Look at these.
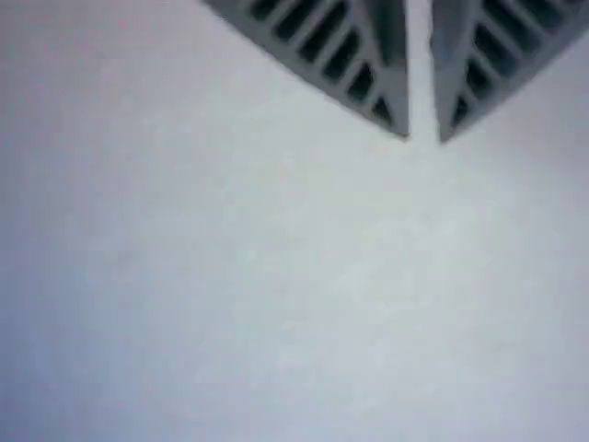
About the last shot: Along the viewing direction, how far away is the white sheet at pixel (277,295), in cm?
16.7 cm
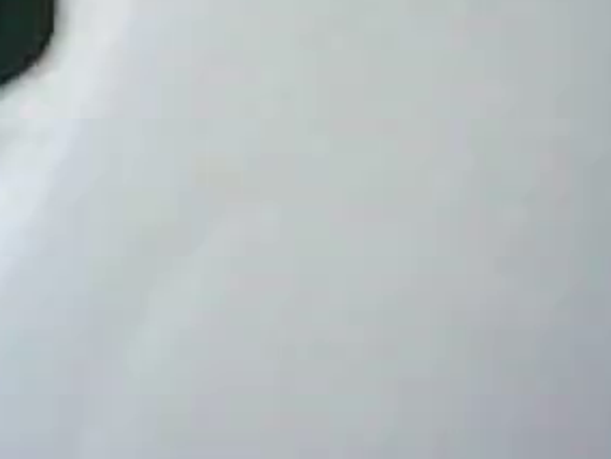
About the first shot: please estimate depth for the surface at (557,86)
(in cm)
20.6 cm
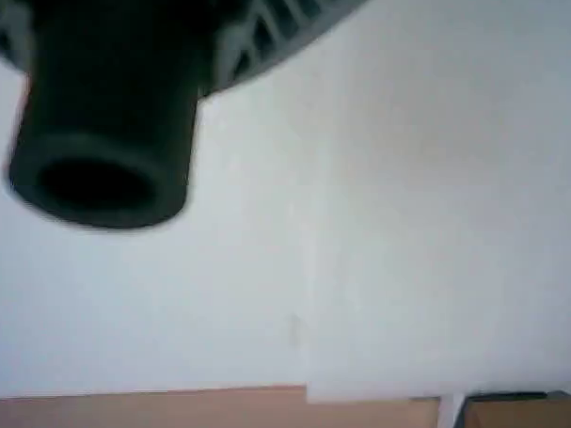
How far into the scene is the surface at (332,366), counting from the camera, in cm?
27.6 cm
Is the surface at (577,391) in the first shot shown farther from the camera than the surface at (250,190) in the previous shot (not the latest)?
no
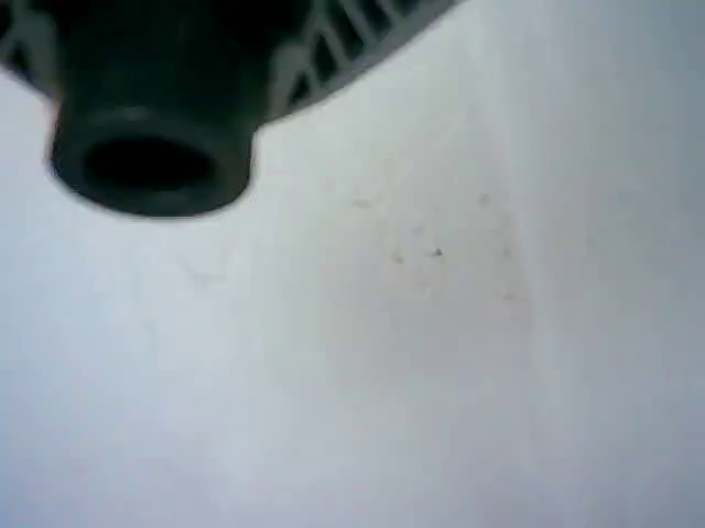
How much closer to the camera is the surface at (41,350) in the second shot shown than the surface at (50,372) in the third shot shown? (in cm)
3.7 cm
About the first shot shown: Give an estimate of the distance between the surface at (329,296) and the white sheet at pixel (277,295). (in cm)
2.1 cm
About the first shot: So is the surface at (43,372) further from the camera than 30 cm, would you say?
no
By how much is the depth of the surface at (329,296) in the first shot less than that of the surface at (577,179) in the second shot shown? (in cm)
7.5 cm
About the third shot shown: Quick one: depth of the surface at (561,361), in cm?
27.4 cm
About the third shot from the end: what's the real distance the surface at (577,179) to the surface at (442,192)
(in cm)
3.3 cm
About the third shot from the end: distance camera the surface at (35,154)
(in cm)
22.8 cm
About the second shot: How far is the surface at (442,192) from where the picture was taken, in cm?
24.1 cm
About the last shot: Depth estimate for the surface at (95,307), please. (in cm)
26.5 cm
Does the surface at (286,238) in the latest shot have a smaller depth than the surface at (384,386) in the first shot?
no
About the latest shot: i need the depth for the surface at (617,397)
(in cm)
24.3 cm
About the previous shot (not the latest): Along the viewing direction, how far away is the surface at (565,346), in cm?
27.9 cm
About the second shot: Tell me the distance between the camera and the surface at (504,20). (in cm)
23.1 cm
